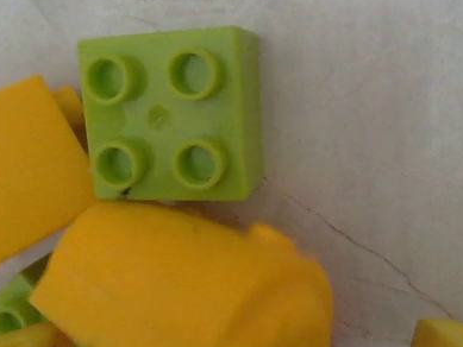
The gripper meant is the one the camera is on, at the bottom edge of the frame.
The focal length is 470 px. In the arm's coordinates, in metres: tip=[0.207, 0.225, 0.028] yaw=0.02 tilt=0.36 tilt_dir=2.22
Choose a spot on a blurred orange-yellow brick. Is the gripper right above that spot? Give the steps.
Blurred orange-yellow brick: pixel (198, 322)
Going straight down, the gripper lands at: (241, 345)
Gap right in the image ~ -0.003 m
Gap up in the image ~ 0.015 m
Image right, in the arm's axes = (cos(yaw), sin(yaw)) = (cos(0.02), sin(0.02)) = (1.000, 0.020)
Image up, in the arm's axes = (-sin(yaw), cos(yaw)) = (-0.020, 1.000)
Move = gap right * image right + gap up * image up = -0.003 * (1.000, 0.020) + 0.015 * (-0.020, 1.000) = (-0.003, 0.015) m
Target = tip + move = (0.207, 0.225) + (-0.003, 0.015) = (0.204, 0.240) m
Length of the move = sqrt((-0.003)**2 + 0.015**2) = 0.015 m
Lined up (within 0.02 m)? 0.015 < 0.02, so yes
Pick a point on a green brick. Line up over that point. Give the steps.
Green brick: pixel (170, 114)
Going straight down, the gripper lands at: (241, 345)
Gap right in the image ~ -0.013 m
Gap up in the image ~ 0.046 m
Image right, in the arm's axes = (cos(yaw), sin(yaw)) = (cos(0.02), sin(0.02)) = (1.000, 0.020)
Image up, in the arm's axes = (-sin(yaw), cos(yaw)) = (-0.020, 1.000)
Move = gap right * image right + gap up * image up = -0.013 * (1.000, 0.020) + 0.046 * (-0.020, 1.000) = (-0.014, 0.046) m
Target = tip + move = (0.207, 0.225) + (-0.014, 0.046) = (0.193, 0.271) m
Length of the move = sqrt((-0.014)**2 + 0.046**2) = 0.048 m
Lined up already (within 0.02 m)? 0.048 >= 0.02, so no
